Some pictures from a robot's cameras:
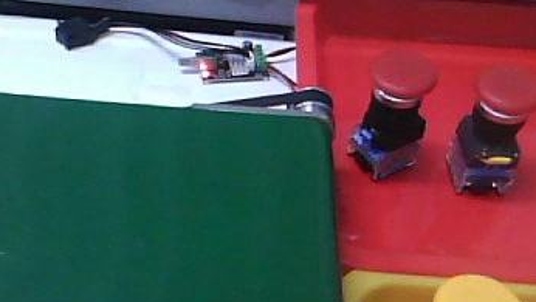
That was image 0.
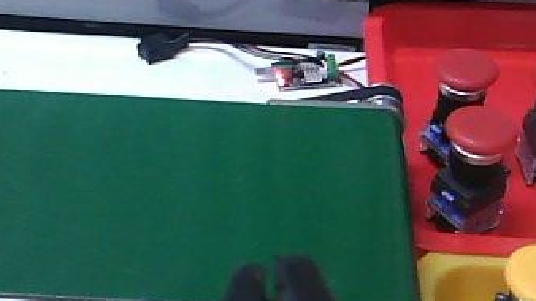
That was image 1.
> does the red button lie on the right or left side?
right
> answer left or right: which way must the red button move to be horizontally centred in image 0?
left
